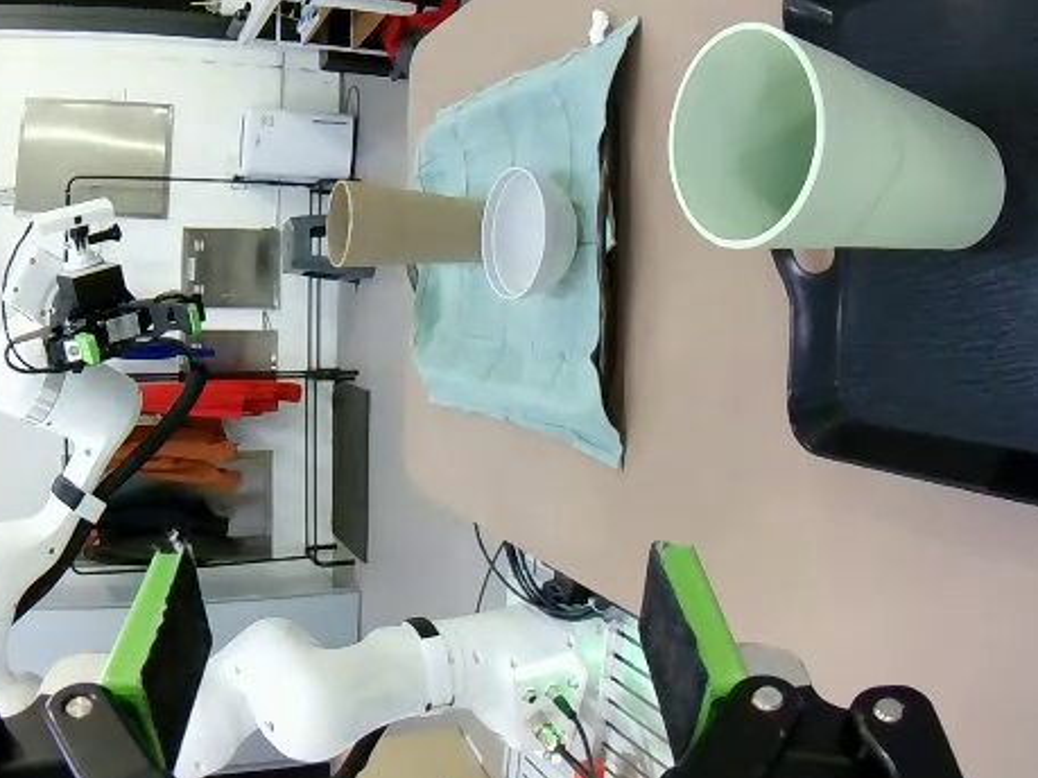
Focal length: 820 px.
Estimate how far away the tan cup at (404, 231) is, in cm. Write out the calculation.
Physical size ≈ 7.4 cm
Edges: (404, 191), (404, 263)
Size in the image = 263 - 191 = 72 px
Depth = focal length * physical size / size in the image = 820 * 7.4 / 72 = 84.3 cm
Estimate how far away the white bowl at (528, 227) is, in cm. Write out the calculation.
Physical size ≈ 10.4 cm
Edges: (529, 170), (529, 295)
Size in the image = 295 - 170 = 125 px
Depth = focal length * physical size / size in the image = 820 * 10.4 / 125 = 68.2 cm
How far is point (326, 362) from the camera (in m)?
4.302
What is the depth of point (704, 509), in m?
0.539
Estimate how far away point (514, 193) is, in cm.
70.4
